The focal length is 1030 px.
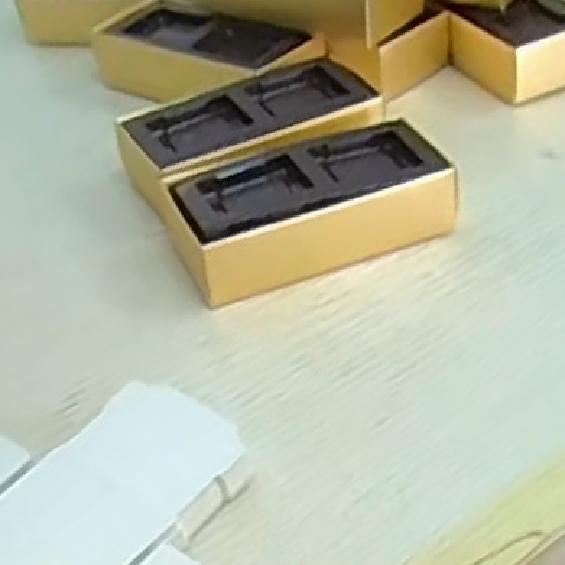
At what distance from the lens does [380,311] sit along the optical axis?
0.410m

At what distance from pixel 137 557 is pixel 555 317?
19.0 cm

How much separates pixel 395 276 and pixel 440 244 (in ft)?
0.100

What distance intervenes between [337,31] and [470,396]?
252 millimetres

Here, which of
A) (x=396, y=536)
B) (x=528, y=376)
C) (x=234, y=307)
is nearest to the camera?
(x=396, y=536)

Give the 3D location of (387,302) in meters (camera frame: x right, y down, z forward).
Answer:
(0.043, 0.008, 0.414)

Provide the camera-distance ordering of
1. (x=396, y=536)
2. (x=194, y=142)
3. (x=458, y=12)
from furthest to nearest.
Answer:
1. (x=458, y=12)
2. (x=194, y=142)
3. (x=396, y=536)

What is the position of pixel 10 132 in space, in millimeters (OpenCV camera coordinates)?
(-145, -79, 585)

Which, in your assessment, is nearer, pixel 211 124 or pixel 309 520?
pixel 309 520

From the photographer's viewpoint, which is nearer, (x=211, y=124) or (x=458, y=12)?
(x=211, y=124)

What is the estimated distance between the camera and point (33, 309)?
0.442m

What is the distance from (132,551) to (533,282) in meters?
0.202

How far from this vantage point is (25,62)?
653 mm

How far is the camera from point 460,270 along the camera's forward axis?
0.428 metres

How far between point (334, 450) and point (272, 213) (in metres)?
0.106

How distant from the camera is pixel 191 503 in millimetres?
320

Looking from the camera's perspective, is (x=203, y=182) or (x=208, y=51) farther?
(x=208, y=51)

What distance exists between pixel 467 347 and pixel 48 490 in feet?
0.525

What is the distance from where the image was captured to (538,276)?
1.383 feet

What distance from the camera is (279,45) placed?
55.4 cm

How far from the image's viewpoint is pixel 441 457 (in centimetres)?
34.0

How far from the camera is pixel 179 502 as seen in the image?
319mm

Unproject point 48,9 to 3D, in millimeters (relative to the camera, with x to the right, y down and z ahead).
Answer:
(-135, -157, 638)
